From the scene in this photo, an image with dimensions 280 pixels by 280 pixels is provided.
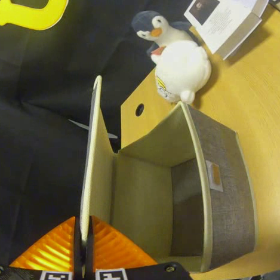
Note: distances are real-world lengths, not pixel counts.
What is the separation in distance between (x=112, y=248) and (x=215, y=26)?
50.9cm

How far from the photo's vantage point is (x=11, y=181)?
666 millimetres

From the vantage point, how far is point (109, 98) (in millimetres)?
971

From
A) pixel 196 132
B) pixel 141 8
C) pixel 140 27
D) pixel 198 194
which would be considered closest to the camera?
pixel 196 132

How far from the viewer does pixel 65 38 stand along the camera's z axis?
67.5 centimetres

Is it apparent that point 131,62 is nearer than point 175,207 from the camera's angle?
No

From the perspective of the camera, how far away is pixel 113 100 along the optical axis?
98.0 cm

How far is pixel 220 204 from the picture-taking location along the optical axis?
7.85 inches

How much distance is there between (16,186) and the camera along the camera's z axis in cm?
67.2

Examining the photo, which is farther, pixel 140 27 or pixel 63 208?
pixel 63 208

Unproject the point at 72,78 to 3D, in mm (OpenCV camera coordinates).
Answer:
(-310, -343, 856)

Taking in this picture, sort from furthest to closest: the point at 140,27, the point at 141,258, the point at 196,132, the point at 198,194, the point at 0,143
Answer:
1. the point at 0,143
2. the point at 140,27
3. the point at 198,194
4. the point at 196,132
5. the point at 141,258

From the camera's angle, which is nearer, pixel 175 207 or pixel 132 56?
pixel 175 207

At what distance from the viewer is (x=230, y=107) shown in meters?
0.400

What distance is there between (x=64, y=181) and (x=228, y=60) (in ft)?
2.749

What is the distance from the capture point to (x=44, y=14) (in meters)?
0.555

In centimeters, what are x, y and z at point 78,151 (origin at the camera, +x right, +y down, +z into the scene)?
(-31.0, 6.8, 97.1)

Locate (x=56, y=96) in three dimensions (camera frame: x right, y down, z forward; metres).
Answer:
(-0.425, -0.268, 0.939)

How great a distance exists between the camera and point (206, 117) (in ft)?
0.961

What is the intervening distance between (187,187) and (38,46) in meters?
0.835

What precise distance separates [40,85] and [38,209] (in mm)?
696

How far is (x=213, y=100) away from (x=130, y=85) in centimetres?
54.1

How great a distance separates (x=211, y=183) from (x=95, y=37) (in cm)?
75.7
